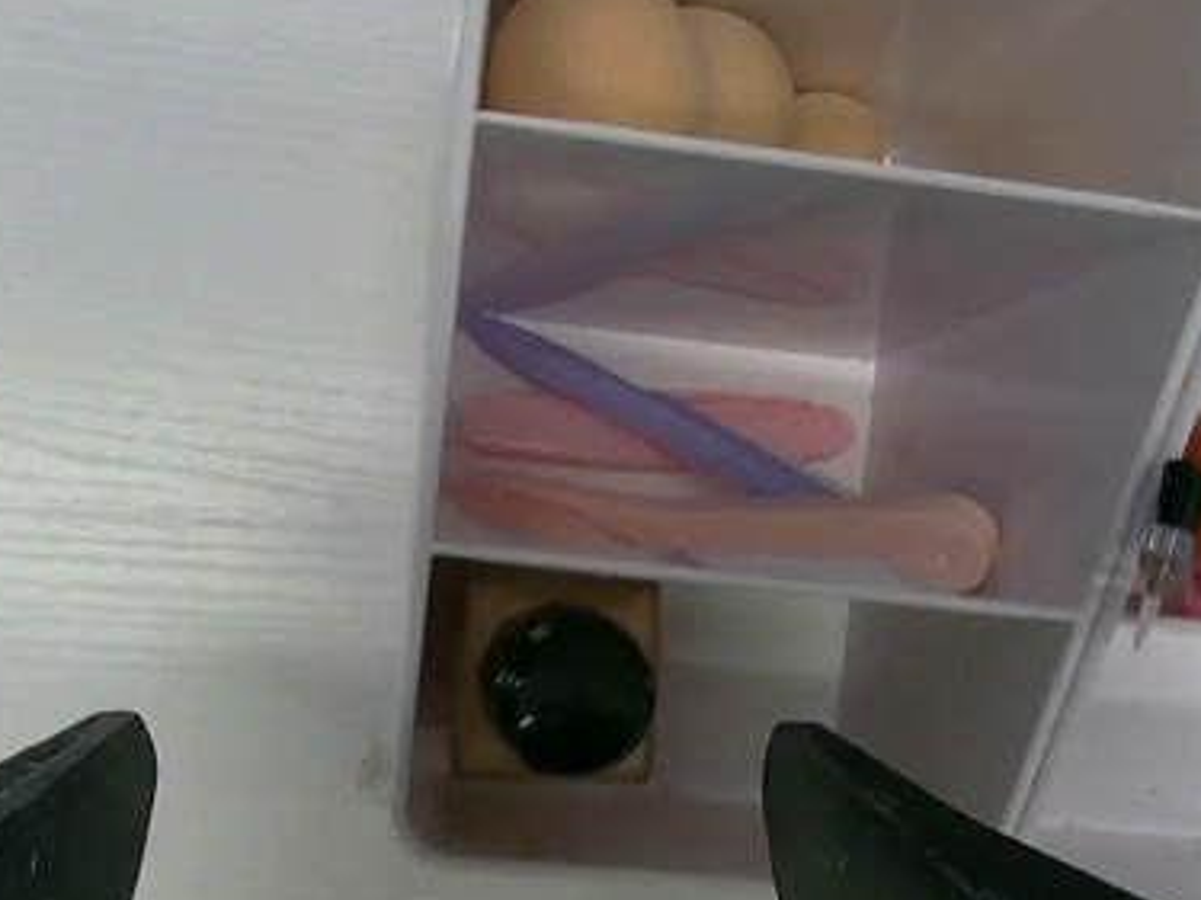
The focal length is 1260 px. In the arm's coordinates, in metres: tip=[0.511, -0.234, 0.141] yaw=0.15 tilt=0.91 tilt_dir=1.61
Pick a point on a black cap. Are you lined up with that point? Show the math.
Black cap: at (565, 690)
Going straight down, the gripper lands at: (434, 720)
Offset right in the picture ≈ 0.016 m
Offset up in the picture ≈ 0.005 m
Picture right, in the arm's axes = (cos(yaw), sin(yaw)) = (cos(0.15), sin(0.15)) = (0.989, 0.149)
Picture up, in the arm's axes = (-sin(yaw), cos(yaw)) = (-0.149, 0.989)
Move = offset right × picture right + offset up × picture up = 0.016 × (0.989, 0.149) + 0.005 × (-0.149, 0.989) = (0.015, 0.007) m
Goal = tip + move = (0.511, -0.234) + (0.015, 0.007) = (0.526, -0.227) m
Length of the move = √(0.015² + 0.007²) = 0.017 m
Lined up (within 0.02 m)? 0.017 < 0.02, so yes
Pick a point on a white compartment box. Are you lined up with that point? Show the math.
White compartment box: at (1048, 651)
Going straight down, the gripper lands at: (434, 720)
Offset right in the picture ≈ 0.087 m
Offset up in the picture ≈ 0.010 m
Picture right, in the arm's axes = (cos(yaw), sin(yaw)) = (cos(0.15), sin(0.15)) = (0.989, 0.149)
Picture up, in the arm's axes = (-sin(yaw), cos(yaw)) = (-0.149, 0.989)
Move = offset right × picture right + offset up × picture up = 0.087 × (0.989, 0.149) + 0.010 × (-0.149, 0.989) = (0.085, 0.023) m
Goal = tip + move = (0.511, -0.234) + (0.085, 0.023) = (0.596, -0.211) m
Length of the move = √(0.085² + 0.023²) = 0.088 m
Lined up (within 0.02 m)? 0.088 ≥ 0.02, so no
